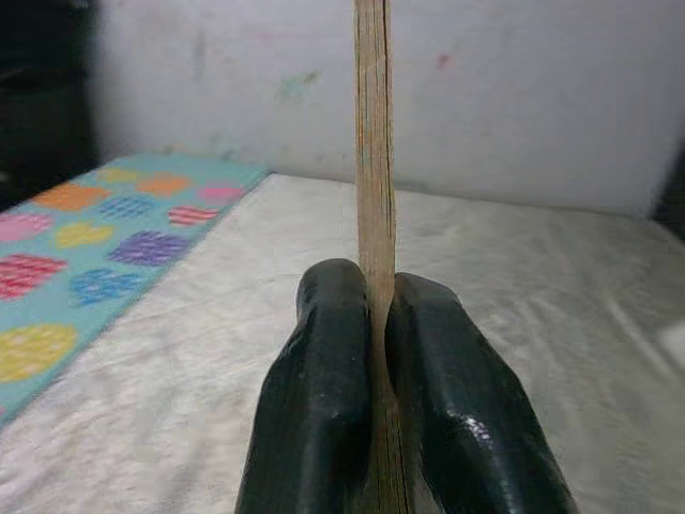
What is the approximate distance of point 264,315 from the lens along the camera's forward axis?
0.769 meters

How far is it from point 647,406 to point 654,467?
0.120 meters

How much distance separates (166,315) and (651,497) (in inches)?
29.05

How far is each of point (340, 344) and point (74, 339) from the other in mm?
757

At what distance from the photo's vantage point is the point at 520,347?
74.8 cm

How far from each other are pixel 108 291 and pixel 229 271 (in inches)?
8.72

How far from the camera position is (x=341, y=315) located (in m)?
0.074

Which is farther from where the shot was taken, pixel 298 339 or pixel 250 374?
pixel 250 374

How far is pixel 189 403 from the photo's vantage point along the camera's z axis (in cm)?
58.8

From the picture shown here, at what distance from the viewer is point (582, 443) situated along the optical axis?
580 mm

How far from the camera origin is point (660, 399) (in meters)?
0.670

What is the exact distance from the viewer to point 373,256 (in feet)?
0.309

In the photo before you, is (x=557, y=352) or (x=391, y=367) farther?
(x=557, y=352)

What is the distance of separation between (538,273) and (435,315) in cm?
99.6

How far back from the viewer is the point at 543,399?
645 millimetres

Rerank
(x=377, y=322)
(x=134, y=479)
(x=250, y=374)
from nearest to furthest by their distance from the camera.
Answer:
1. (x=377, y=322)
2. (x=134, y=479)
3. (x=250, y=374)

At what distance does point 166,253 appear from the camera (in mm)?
928

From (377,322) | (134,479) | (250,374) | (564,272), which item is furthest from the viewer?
(564,272)

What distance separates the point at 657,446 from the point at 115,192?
1275mm

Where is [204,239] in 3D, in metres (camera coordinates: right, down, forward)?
(-0.327, -0.040, 1.003)

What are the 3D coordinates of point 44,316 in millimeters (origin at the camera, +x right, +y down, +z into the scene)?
(-505, 100, 724)

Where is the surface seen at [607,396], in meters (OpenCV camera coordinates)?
(0.398, 0.214, 0.663)

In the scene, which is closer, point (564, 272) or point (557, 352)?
point (557, 352)
